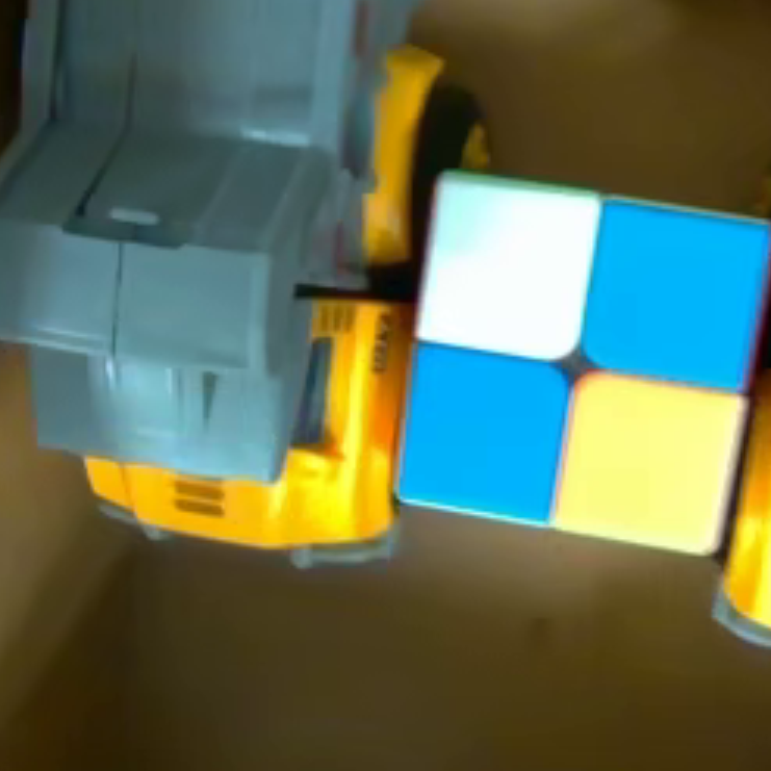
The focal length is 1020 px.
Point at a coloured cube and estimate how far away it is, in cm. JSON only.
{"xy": [594, 294], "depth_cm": 15.0}
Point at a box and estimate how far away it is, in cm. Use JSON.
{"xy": [104, 766], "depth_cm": 22.1}
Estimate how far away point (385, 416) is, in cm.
16.8
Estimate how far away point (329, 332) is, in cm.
15.1
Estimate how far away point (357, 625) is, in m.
0.22
